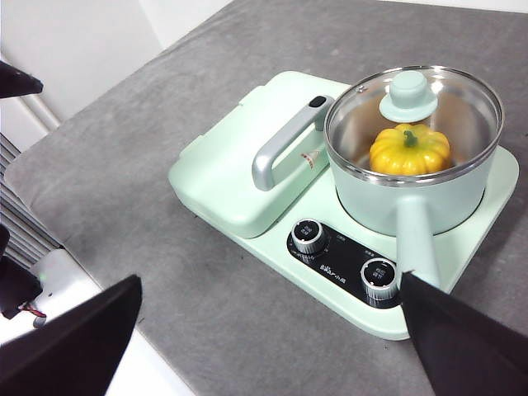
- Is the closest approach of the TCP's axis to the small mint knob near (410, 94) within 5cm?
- No
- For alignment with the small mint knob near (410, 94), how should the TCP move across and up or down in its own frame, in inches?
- Right by 4.7in / up by 1.5in
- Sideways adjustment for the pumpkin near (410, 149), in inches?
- Right by 5.5in
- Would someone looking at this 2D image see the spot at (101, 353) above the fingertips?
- No
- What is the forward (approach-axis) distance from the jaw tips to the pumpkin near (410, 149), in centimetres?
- ~26.5cm
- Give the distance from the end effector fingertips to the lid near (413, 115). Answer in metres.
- ~0.258m
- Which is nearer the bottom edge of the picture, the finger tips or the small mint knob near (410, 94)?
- The finger tips
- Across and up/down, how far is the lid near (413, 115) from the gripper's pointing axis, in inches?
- Right by 4.9in / up by 0.8in
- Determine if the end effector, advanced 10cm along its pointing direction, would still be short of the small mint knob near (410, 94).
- Yes
